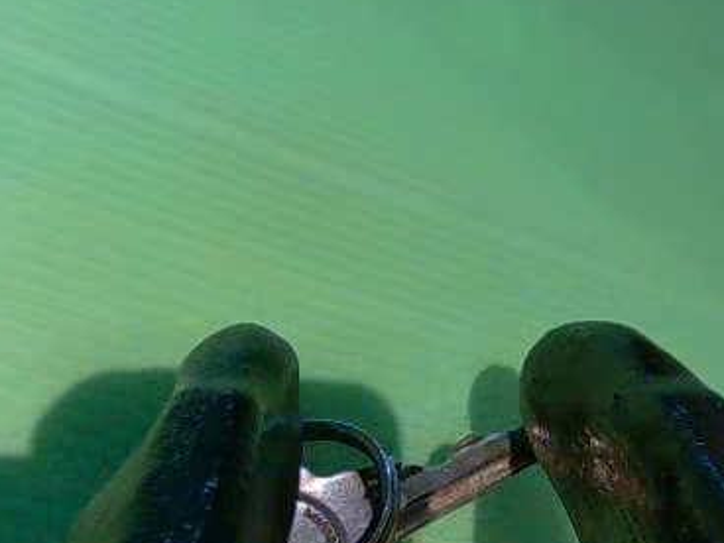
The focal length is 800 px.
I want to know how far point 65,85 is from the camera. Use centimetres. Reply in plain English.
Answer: Point 65,85 is at a depth of 12.3 centimetres.
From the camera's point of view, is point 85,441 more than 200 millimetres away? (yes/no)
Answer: No.
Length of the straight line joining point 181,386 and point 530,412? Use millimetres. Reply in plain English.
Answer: The distance from point 181,386 to point 530,412 is 47 millimetres.
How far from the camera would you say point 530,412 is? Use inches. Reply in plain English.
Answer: The distance between the lens and point 530,412 is 4.3 inches.
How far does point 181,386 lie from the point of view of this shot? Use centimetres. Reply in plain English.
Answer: Looking through the camera, point 181,386 is about 9.5 centimetres away.
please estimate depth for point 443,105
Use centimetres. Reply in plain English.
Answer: From the lens, point 443,105 is about 14.6 centimetres away.
